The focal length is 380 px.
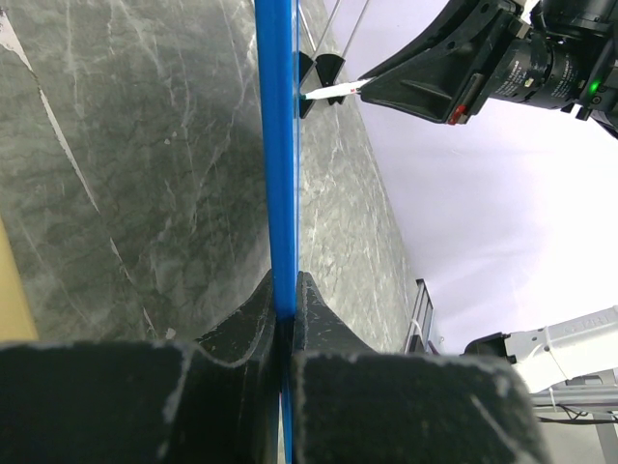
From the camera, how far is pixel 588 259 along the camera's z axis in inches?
27.25

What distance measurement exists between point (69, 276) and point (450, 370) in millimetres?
182

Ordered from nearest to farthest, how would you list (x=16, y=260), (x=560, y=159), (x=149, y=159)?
(x=16, y=260), (x=149, y=159), (x=560, y=159)

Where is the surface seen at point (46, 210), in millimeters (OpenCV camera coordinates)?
(-117, -11, 168)

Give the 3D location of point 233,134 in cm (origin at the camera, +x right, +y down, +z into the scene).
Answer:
(-6.2, -8.3, 31.5)

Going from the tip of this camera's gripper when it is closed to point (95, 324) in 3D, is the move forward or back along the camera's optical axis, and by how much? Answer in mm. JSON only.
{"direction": "forward", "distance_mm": 25}

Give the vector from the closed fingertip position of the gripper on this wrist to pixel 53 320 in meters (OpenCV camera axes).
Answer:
(-0.102, 0.019, 0.010)

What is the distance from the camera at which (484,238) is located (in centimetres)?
74.4

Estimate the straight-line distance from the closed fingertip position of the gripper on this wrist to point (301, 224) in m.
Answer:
0.235

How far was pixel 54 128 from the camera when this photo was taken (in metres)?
0.180

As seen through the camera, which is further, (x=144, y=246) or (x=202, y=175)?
(x=202, y=175)

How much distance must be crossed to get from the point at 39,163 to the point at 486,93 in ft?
1.059

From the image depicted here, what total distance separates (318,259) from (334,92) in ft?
0.542

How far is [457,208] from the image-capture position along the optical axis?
0.742 meters

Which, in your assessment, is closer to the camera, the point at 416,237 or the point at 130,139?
the point at 130,139

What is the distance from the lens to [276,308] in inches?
3.92

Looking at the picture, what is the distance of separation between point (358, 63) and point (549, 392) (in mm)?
736

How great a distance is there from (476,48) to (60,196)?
0.308 meters

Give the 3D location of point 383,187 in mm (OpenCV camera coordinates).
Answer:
(146, -91, 726)

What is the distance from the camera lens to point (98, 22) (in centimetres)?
21.9

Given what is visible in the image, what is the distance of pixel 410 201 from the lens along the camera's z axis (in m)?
0.767

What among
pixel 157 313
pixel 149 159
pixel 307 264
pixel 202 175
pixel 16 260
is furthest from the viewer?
pixel 307 264

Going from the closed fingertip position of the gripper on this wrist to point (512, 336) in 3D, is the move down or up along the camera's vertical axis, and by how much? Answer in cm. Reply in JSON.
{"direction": "down", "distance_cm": 11.8}

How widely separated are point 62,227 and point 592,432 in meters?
0.942

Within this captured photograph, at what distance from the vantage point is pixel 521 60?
1.030 feet

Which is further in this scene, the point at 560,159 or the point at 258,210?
the point at 560,159

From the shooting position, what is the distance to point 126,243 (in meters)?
0.200
